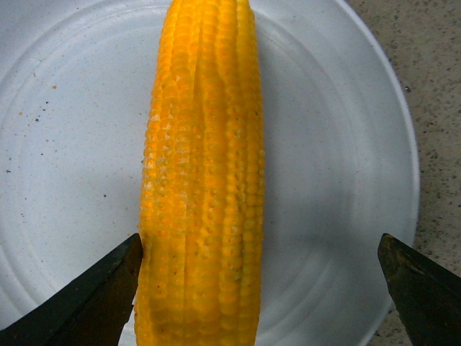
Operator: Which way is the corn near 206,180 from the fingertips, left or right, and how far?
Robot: Left: 0.016 m.
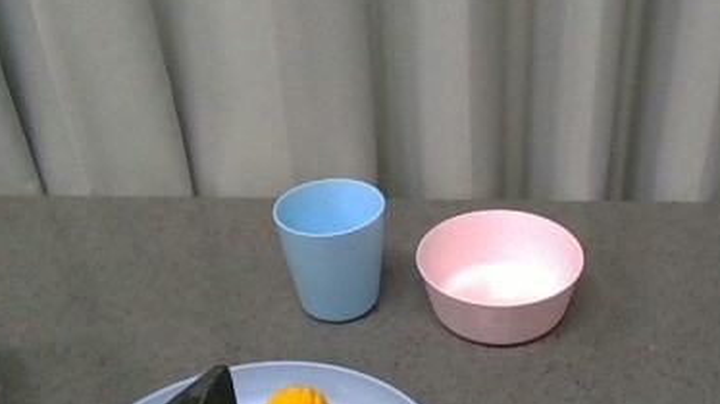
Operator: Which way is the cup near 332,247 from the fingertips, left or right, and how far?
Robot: Left: 0.103 m.
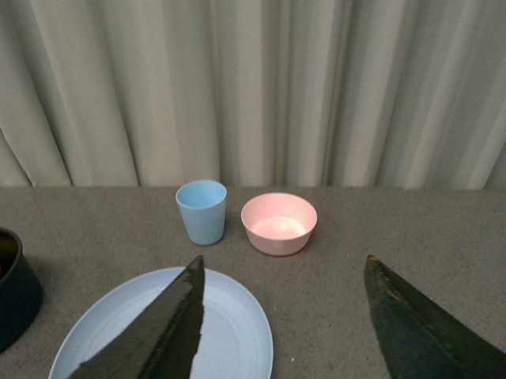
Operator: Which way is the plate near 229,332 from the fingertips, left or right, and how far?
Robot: Left: 0.036 m.
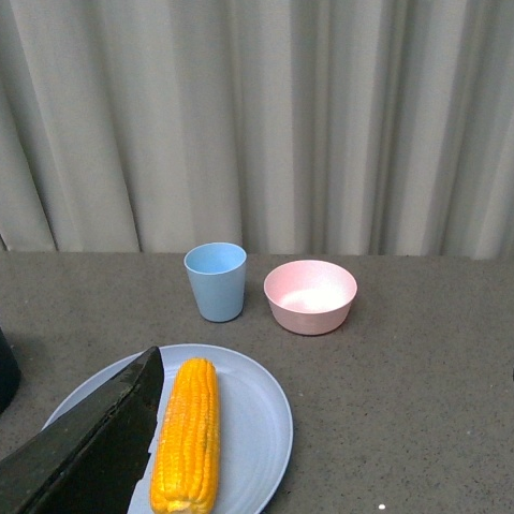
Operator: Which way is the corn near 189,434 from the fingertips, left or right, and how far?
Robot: Left: 0.096 m.
